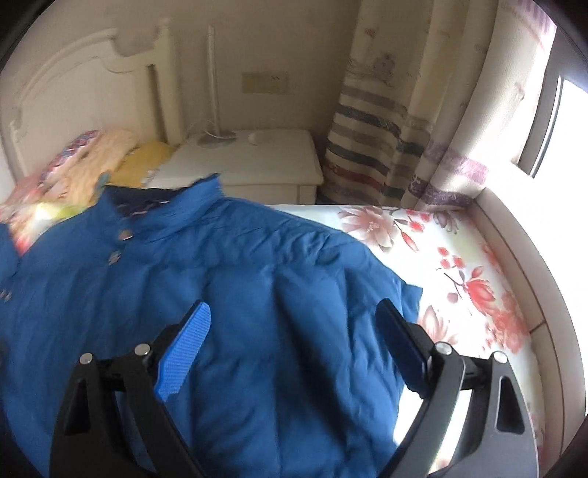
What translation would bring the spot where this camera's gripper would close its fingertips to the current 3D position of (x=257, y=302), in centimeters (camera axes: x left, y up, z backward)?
(2.4, -0.2, -1.2)

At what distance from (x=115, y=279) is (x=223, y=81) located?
860 millimetres

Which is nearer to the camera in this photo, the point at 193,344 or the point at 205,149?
the point at 193,344

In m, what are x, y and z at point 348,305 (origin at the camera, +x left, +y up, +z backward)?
(-0.036, -0.042, -0.144)

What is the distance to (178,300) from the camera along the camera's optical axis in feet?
0.45

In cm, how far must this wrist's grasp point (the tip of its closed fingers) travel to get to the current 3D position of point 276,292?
2.1

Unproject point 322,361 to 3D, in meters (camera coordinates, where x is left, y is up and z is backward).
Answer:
(-0.016, -0.066, -0.112)

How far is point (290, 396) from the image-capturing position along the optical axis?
10.5 cm

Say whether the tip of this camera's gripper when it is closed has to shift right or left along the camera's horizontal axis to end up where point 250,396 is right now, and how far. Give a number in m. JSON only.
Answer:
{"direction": "left", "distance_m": 0.025}

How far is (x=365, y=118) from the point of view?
1.755 ft

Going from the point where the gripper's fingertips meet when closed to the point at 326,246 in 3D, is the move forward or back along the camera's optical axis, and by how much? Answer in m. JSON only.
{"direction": "forward", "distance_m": 0.064}

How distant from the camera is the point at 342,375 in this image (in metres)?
0.10

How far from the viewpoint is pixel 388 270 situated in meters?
0.19

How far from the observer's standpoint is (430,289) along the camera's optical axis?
0.655 feet

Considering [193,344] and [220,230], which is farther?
[220,230]

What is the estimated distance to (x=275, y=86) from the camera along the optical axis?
2.388 feet

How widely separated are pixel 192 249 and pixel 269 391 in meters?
0.14

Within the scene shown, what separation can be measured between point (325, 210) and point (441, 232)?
161 millimetres

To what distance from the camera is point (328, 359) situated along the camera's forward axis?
111mm

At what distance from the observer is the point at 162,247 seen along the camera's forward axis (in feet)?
0.60

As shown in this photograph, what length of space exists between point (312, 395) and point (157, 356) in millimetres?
84

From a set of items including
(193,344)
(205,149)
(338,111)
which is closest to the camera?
(193,344)

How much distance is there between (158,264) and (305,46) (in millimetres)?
878

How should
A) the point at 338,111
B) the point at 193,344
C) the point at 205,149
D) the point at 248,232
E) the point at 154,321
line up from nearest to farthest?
the point at 193,344 < the point at 154,321 < the point at 248,232 < the point at 338,111 < the point at 205,149

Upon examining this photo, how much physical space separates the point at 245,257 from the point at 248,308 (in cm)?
5.5

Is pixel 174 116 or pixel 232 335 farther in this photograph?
pixel 174 116

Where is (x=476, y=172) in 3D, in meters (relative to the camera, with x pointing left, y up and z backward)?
(-0.248, 0.094, -0.222)
